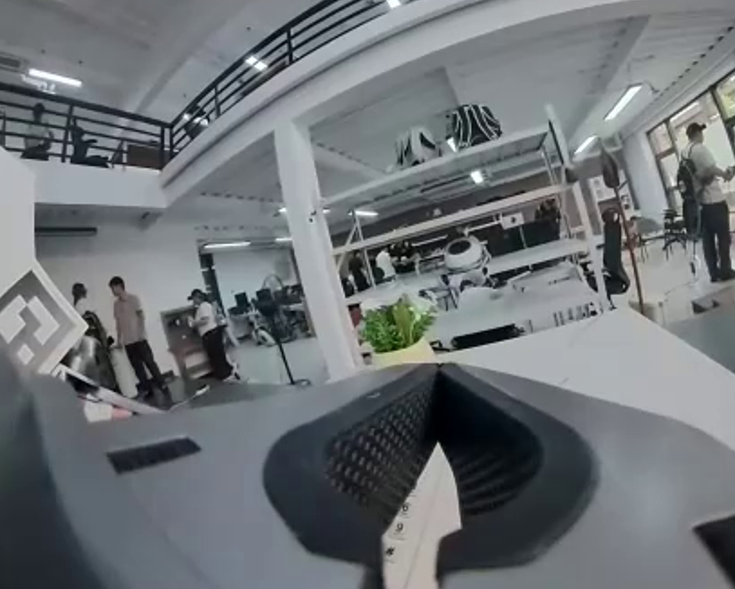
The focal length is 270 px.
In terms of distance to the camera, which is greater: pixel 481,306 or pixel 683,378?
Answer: Measured from the camera, the farther of pixel 481,306 and pixel 683,378 is pixel 481,306.
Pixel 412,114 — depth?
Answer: The camera is separated from pixel 412,114 by 265 centimeters.
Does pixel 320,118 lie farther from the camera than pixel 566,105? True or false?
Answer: False.
